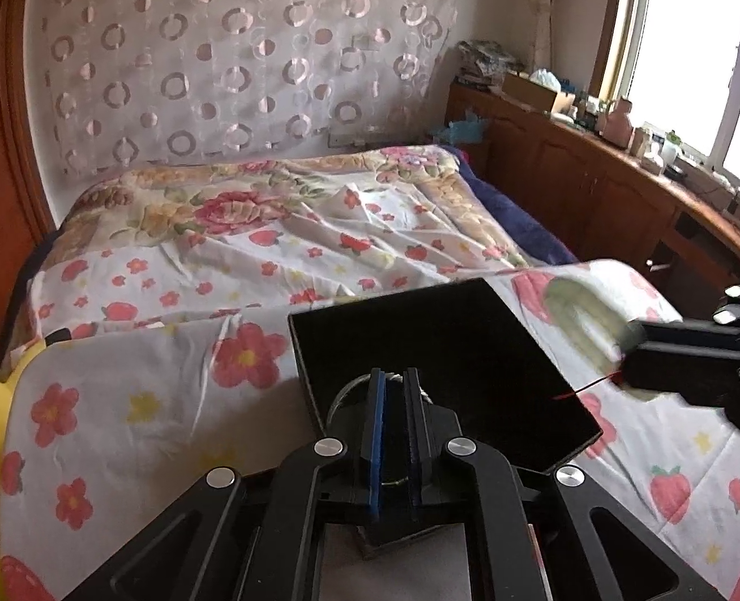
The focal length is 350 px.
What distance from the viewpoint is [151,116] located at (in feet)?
4.398

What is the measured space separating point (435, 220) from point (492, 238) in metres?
0.169

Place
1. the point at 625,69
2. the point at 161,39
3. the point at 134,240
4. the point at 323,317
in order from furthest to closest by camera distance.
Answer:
the point at 625,69 → the point at 161,39 → the point at 134,240 → the point at 323,317

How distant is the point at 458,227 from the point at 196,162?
1.504 metres

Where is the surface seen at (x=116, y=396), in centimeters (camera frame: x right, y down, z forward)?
(-17.8, 6.7, 18.9)

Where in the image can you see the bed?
[214,270]

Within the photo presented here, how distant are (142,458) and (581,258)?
5.241 feet

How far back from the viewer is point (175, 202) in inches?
34.70

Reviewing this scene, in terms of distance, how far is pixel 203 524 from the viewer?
0.054 metres

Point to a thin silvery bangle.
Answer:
(345, 392)

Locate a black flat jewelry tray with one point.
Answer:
[440,355]

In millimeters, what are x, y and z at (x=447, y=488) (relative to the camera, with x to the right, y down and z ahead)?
(17, 43, 70)

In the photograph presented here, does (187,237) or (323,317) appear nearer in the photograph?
(323,317)

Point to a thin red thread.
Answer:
(580,390)

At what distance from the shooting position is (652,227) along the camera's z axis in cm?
96.1

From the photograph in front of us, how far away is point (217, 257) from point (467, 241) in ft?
1.843

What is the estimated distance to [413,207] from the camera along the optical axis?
95.8 cm

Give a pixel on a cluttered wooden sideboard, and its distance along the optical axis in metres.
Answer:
(593, 157), 1.132 metres

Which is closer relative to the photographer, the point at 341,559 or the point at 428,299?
the point at 341,559

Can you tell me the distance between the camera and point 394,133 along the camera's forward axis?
1910mm

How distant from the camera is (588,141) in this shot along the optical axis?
3.719ft

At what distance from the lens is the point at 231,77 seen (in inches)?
54.94
